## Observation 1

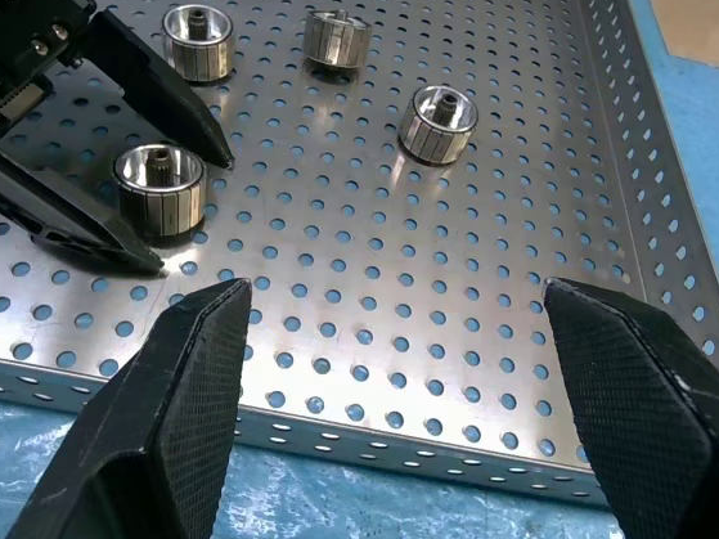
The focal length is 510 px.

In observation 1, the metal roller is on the left.
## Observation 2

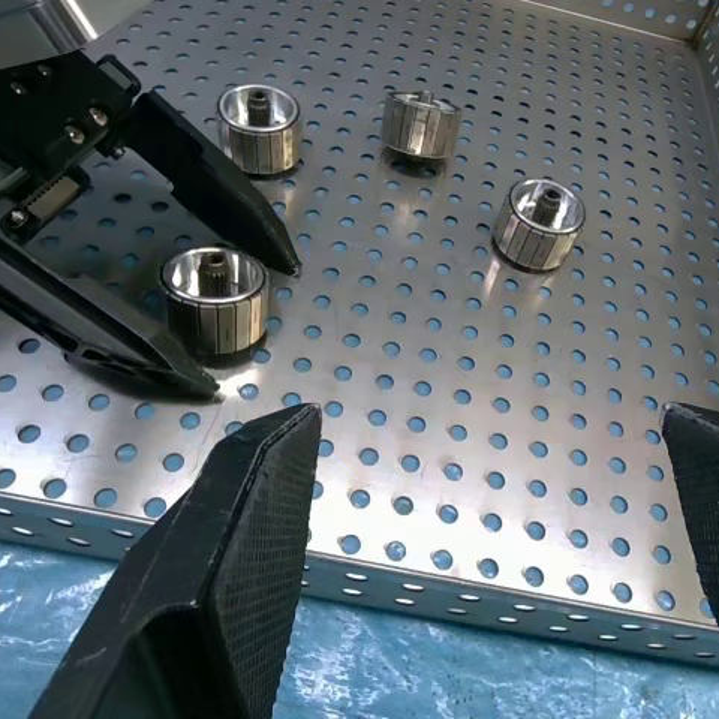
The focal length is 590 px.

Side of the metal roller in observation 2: left.
